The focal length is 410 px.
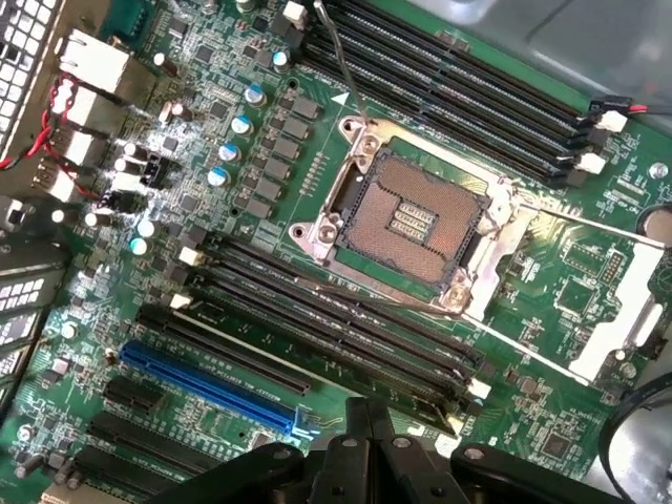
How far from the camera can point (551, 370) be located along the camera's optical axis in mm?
210

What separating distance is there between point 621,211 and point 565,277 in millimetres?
42

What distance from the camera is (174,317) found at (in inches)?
7.81

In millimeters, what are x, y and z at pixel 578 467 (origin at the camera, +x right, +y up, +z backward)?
(128, -111, -215)

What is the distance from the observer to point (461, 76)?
19.2 centimetres

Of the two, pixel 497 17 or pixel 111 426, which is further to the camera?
pixel 111 426

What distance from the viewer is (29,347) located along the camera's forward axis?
0.20 meters

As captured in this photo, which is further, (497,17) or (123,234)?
(123,234)

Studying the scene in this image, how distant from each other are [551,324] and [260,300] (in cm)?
14.7

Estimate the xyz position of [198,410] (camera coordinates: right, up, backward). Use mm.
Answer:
(-69, -78, -210)

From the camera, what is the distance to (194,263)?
0.18 m

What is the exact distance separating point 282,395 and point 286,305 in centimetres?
4.7

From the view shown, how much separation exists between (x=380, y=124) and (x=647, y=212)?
13.8cm

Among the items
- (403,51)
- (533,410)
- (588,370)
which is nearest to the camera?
(588,370)

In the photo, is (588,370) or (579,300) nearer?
(588,370)

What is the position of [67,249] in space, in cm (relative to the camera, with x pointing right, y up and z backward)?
(-13.1, 0.4, -20.1)

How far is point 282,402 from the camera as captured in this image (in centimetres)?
21.1

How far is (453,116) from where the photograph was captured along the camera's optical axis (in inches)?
7.79

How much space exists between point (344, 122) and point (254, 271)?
84 millimetres

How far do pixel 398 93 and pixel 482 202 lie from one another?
65mm

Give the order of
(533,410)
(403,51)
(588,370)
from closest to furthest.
(588,370) < (403,51) < (533,410)

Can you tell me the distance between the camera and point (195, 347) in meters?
0.20

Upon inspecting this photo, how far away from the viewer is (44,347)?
0.673 feet
